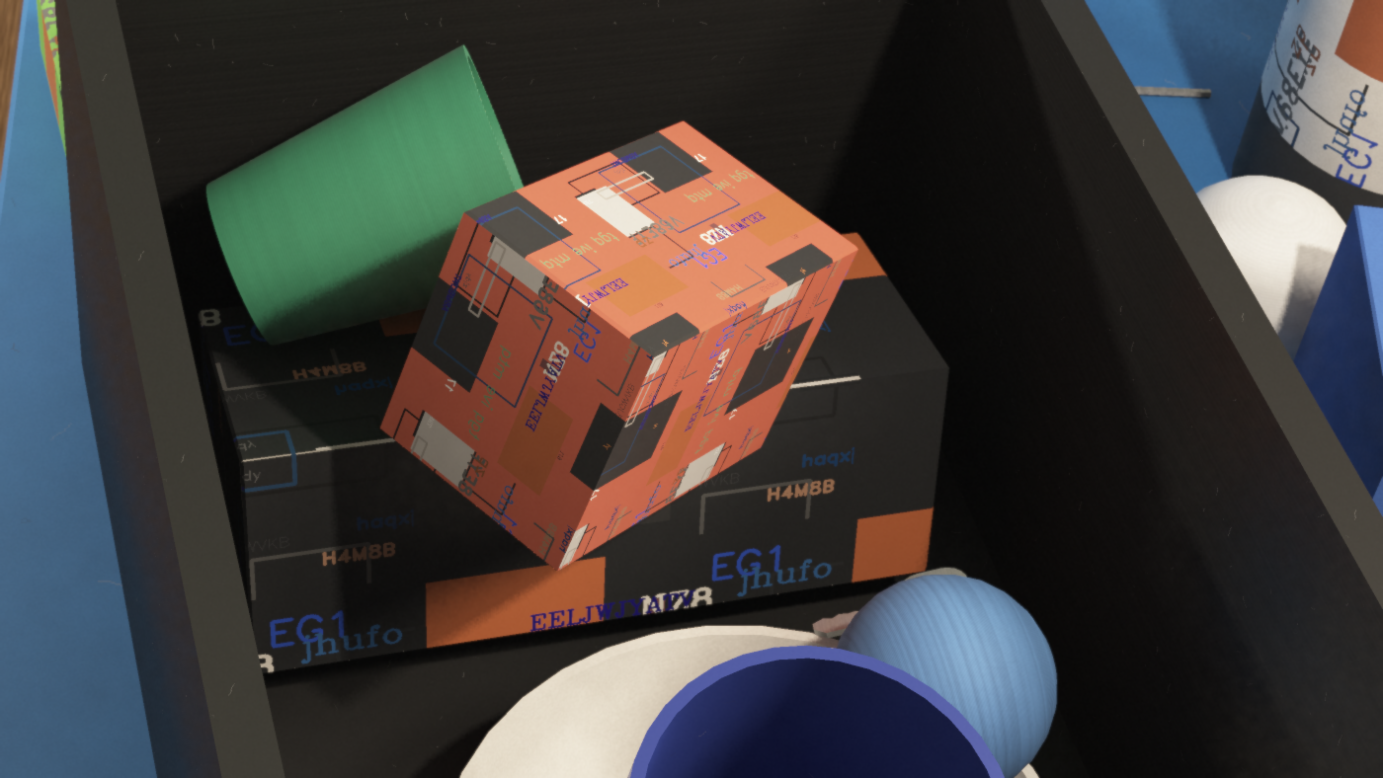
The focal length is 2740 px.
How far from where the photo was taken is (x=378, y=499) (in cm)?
70.9

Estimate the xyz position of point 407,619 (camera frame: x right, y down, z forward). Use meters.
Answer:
(-0.076, 0.062, 0.734)

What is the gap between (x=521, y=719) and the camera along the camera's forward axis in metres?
0.696

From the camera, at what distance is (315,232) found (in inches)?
27.62

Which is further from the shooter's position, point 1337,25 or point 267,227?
point 1337,25

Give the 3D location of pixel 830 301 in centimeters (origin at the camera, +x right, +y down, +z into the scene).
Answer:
(3.6, -2.2, 70.3)

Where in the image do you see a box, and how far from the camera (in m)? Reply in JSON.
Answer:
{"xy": [613, 339], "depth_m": 0.629}

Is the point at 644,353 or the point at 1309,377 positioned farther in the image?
the point at 1309,377

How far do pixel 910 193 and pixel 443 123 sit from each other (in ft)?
0.616

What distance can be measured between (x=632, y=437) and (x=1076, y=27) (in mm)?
171

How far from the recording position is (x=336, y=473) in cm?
70.1

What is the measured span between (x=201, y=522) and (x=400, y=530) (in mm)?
150

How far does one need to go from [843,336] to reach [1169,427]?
0.355ft

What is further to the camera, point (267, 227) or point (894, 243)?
point (894, 243)

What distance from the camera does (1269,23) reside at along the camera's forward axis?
1004mm

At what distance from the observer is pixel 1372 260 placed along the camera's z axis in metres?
0.772

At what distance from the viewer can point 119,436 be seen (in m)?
0.697

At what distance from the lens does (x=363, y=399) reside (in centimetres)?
71.6
